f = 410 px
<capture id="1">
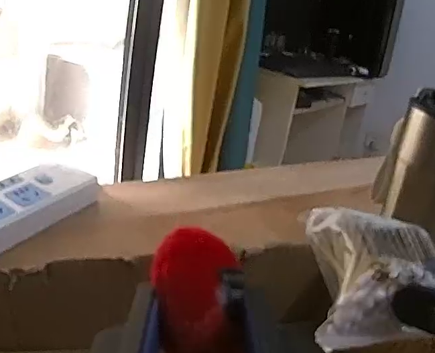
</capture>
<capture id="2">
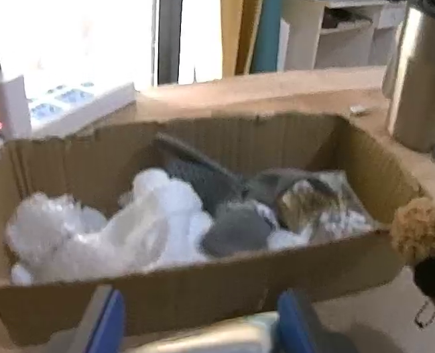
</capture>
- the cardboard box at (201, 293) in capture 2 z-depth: 201 millimetres
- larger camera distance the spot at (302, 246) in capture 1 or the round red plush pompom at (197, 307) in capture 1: The spot at (302, 246) in capture 1
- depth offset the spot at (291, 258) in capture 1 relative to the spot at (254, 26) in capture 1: -805 millimetres
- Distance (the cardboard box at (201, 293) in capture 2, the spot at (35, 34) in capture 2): 1481 millimetres
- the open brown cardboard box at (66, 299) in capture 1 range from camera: 212 millimetres
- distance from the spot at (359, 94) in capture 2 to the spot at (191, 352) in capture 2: 500 millimetres
